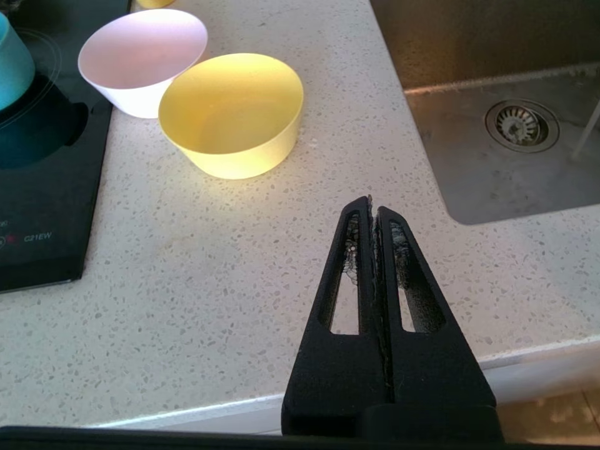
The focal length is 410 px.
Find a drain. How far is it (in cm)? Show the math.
Pixel: (522, 125)
Edge pixels: (486, 126), (558, 126)
Apparent size = 558 − 486 = 72 px
True size ≈ 11.4 cm
Distance = focal length × true size ÷ apparent size = 410 × 11.4 ÷ 72 = 64.9 cm
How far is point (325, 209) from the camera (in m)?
0.334
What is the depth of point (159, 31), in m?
0.412
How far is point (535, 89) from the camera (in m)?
0.695
